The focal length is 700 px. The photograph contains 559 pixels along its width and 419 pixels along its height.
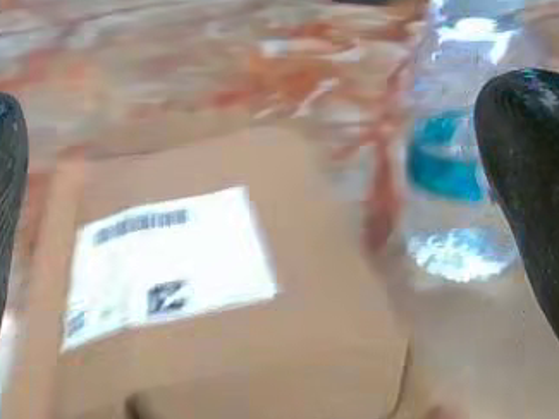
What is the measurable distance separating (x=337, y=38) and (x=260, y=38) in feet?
0.251

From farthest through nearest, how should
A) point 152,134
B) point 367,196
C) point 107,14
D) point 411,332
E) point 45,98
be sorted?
point 107,14 > point 45,98 > point 152,134 > point 367,196 > point 411,332

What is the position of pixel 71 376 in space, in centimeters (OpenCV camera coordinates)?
(-7.9, 6.3, 26.1)

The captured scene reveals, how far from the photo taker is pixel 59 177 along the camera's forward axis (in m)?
0.418

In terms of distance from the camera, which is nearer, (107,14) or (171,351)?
(171,351)

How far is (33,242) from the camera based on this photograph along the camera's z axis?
36.6 centimetres

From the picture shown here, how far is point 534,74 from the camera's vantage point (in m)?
0.097

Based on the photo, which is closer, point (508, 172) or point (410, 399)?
point (508, 172)

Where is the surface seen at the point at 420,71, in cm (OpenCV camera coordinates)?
(5.7, -5.8, 29.3)

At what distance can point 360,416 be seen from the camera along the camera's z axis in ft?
0.775

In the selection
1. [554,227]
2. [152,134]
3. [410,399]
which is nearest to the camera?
[554,227]

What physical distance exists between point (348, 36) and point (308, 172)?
31.9cm

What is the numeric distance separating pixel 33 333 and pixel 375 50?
0.425 meters

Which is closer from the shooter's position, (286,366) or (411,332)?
(286,366)

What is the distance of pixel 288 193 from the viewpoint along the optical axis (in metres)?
0.364

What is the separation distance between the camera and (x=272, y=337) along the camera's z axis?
0.880ft

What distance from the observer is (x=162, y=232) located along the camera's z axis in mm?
341

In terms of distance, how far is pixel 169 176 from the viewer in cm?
39.8

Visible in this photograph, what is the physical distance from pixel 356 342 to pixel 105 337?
0.098 metres

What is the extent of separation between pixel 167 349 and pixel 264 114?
0.272 m

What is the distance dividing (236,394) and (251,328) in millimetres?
33

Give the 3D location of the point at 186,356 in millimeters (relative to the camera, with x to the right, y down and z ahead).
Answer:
(-35, 54, 263)

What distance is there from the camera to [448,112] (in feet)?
0.947
